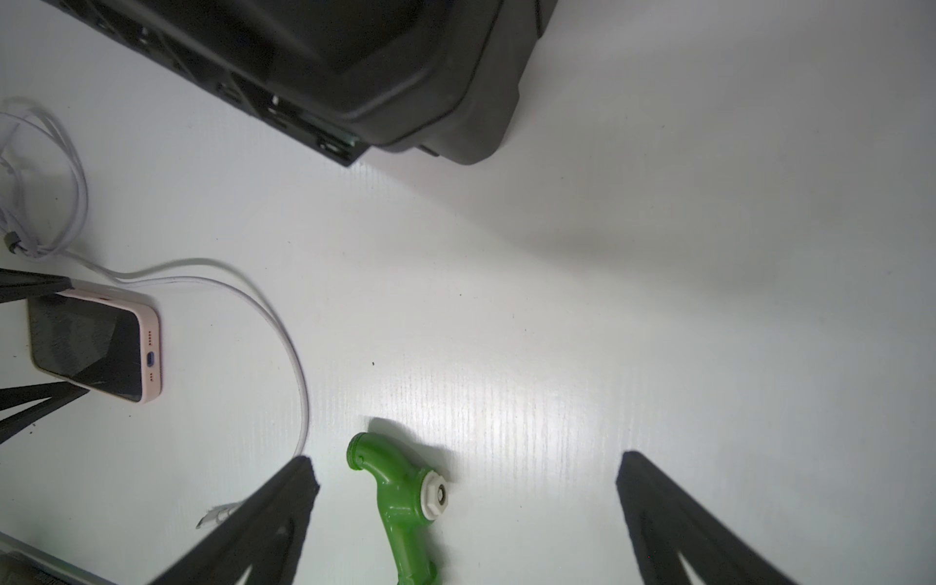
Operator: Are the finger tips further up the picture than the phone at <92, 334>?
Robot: no
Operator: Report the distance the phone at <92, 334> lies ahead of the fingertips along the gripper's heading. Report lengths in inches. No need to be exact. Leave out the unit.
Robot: 7
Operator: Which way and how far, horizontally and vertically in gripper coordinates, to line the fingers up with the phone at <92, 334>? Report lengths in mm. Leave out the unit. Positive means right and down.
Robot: [-318, 69]
